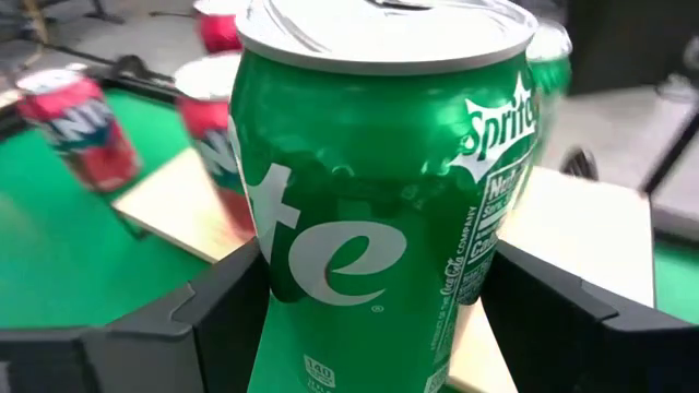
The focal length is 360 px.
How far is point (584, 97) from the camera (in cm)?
201.4
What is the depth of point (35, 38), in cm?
313.2
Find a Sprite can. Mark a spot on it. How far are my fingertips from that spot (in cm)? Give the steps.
Where the fingertips would meet: pixel (381, 255), depth ~ 10.9 cm
Sprite can: pixel (377, 207), depth ~ 6.1 cm
Ahead = object depth - fingertip depth = 6.1 - 10.9 = -4.8 cm
Right of the fingertips ~ -0.5 cm
Down from the fingertips ~ -1.6 cm
Straight-line distance = sqrt(ahead**2 + right**2 + down**2) = sqrt((-4.8)**2 + (-0.5)**2 + (-1.6)**2) = 5.1 cm
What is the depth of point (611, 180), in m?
1.514
